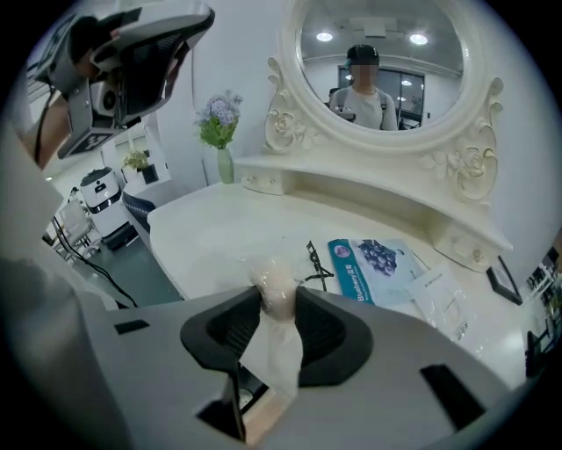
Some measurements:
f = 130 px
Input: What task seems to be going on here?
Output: A gripper seems to be picking up or moving a small plastic-wrapped item at a dressing table.
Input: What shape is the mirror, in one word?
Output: Oval
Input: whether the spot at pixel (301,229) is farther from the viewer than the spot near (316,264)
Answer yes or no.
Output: yes
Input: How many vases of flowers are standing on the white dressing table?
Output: One
